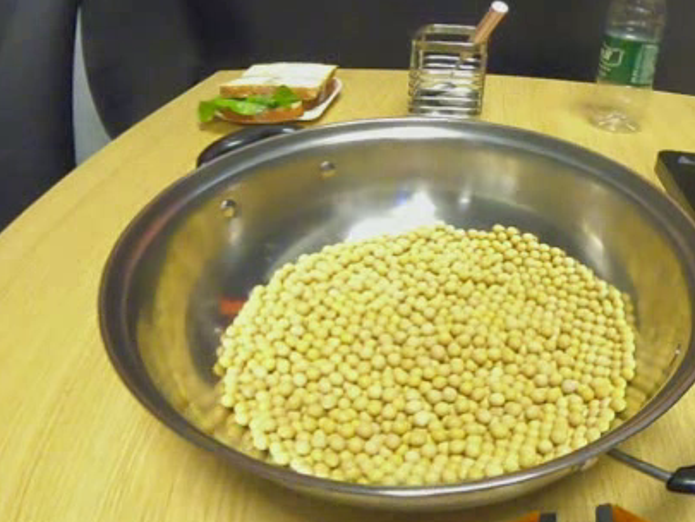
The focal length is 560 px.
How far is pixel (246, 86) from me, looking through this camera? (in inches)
22.0 inches.
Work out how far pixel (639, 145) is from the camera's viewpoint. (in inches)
19.8 inches.
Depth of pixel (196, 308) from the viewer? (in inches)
10.6 inches.
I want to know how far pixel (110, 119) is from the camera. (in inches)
36.8 inches.
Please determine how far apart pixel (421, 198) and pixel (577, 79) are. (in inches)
23.2 inches.
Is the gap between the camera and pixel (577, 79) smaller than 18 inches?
No.
